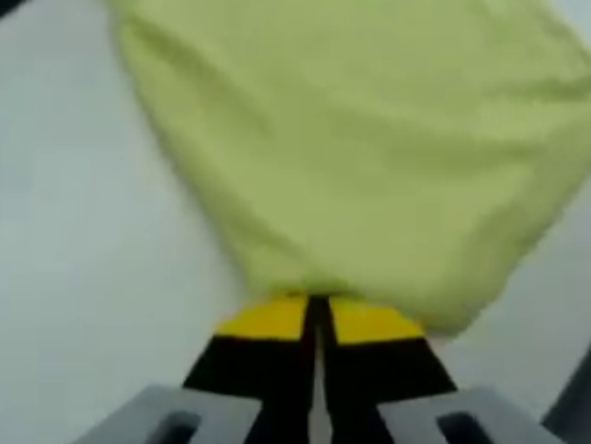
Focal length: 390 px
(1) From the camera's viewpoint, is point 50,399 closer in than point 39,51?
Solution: yes
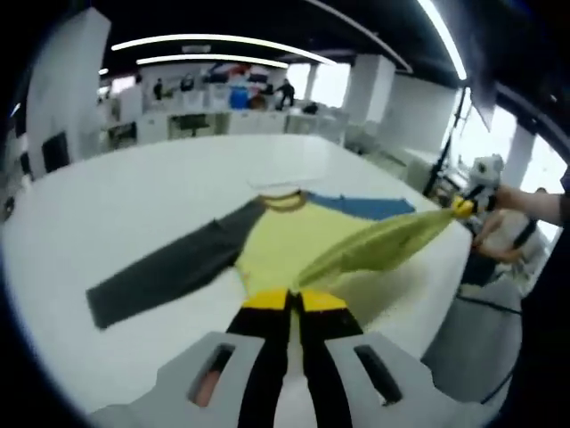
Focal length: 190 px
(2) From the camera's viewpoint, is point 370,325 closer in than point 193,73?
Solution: yes
